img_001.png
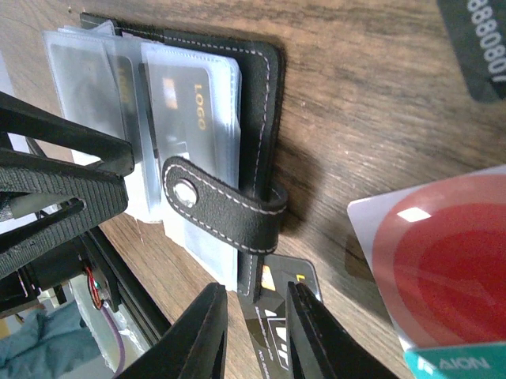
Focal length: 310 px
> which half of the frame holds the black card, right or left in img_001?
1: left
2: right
2
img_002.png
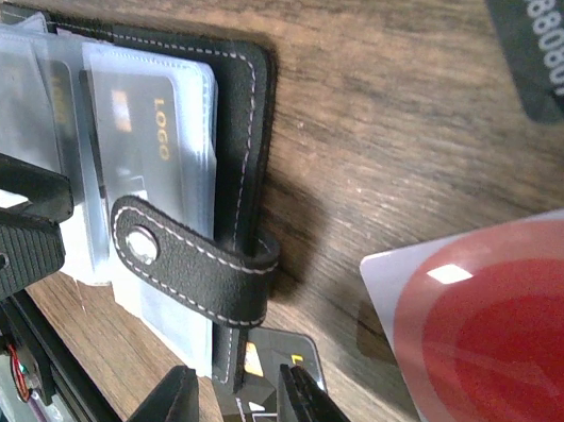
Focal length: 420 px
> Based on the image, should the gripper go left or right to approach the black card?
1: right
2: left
1
